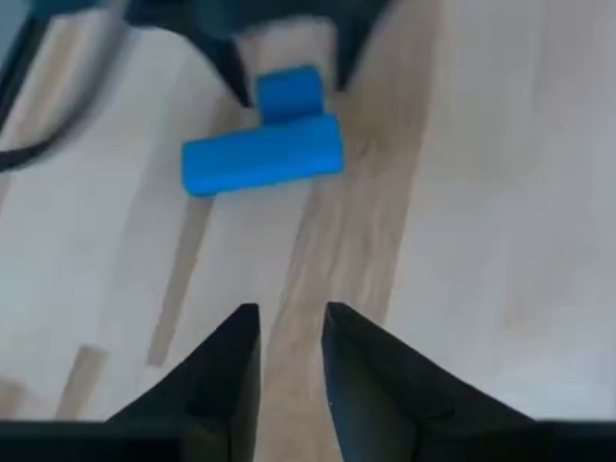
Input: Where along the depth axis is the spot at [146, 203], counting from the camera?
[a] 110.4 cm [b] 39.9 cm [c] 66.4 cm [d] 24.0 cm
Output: d
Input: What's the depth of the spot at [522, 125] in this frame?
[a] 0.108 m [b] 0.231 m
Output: b
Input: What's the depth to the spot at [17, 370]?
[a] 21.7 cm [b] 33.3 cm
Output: a
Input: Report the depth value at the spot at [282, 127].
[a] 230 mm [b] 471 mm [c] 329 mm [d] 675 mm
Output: a
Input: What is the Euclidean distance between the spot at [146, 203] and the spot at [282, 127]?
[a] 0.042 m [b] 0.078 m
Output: b
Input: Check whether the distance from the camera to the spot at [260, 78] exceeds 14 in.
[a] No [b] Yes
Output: a
